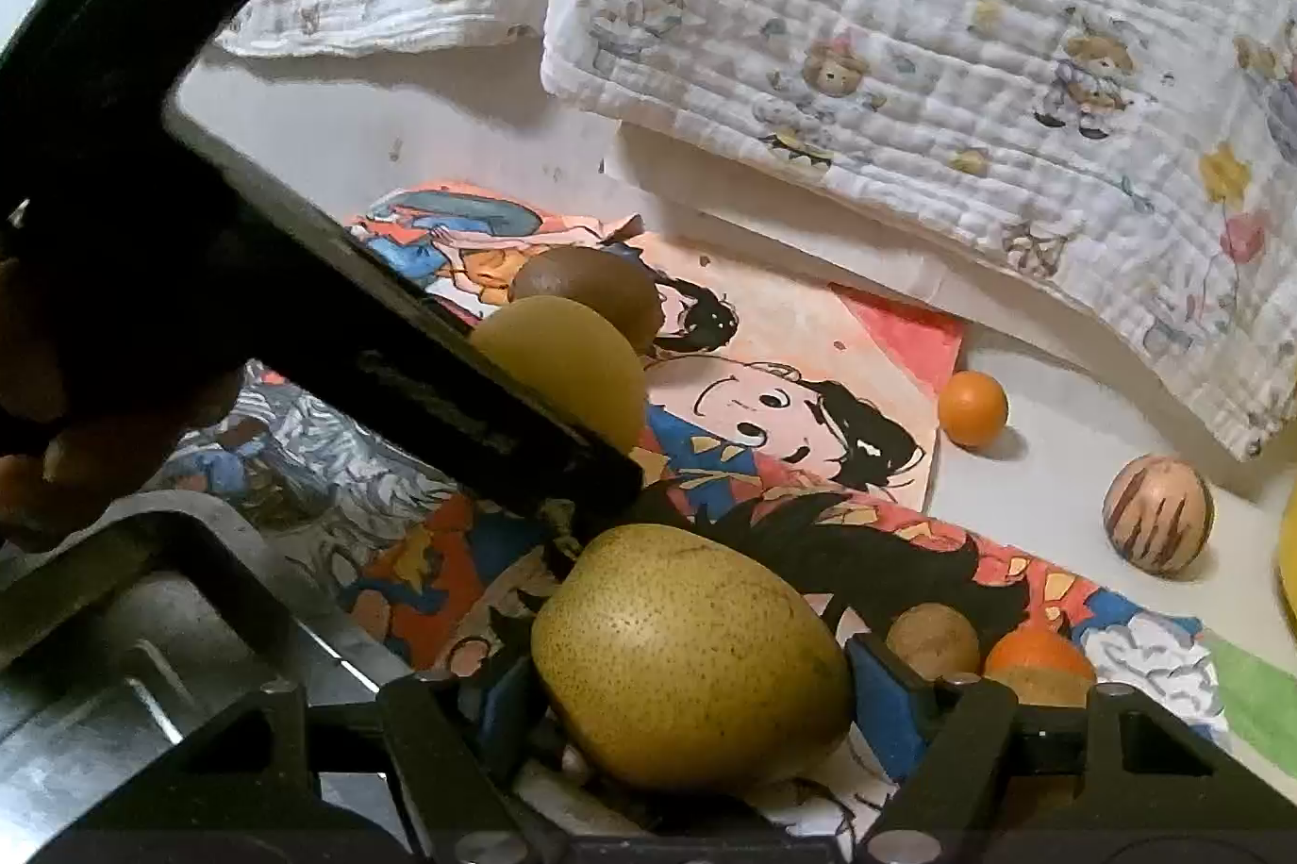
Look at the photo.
<question>Looking at the yellow fruit at (682, 662), how wide is it?
A. 25 mm
B. 86 mm
C. 38 mm
D. 57 mm</question>
<answer>D</answer>
<question>How far is the yellow fruit at (682, 662) from where the picture was taken?
A. 72 mm
B. 113 mm</question>
<answer>B</answer>
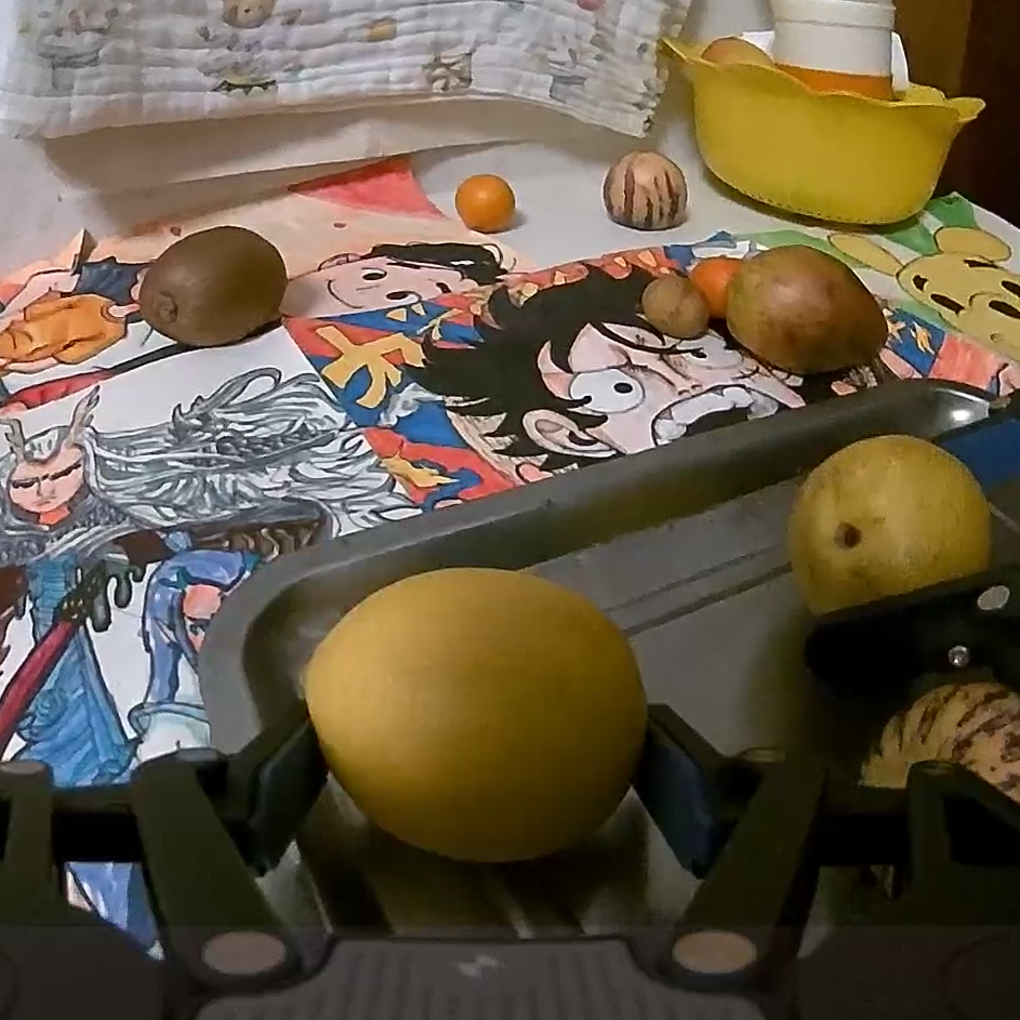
<question>How far is the striped brown ball at (643, 187) from where the picture was taken?
A. 1592 mm
B. 421 mm
C. 819 mm
D. 3093 mm</question>
<answer>B</answer>
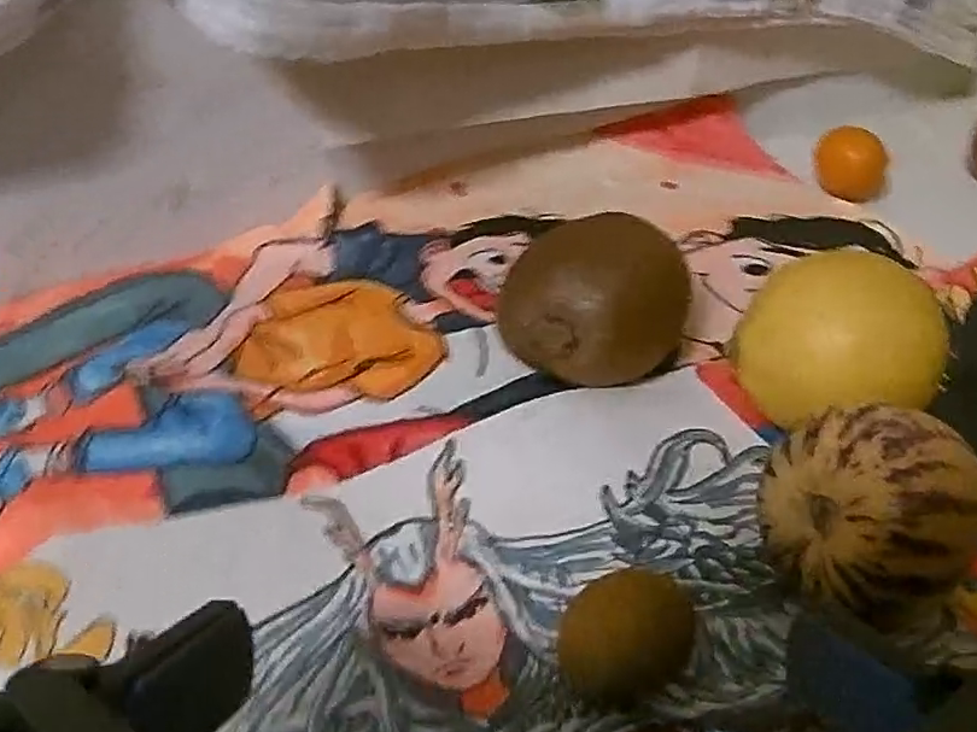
<question>How far is the brown kiwi at (594, 306) from where the picture was taken?
A. 166 mm
B. 252 mm</question>
<answer>B</answer>
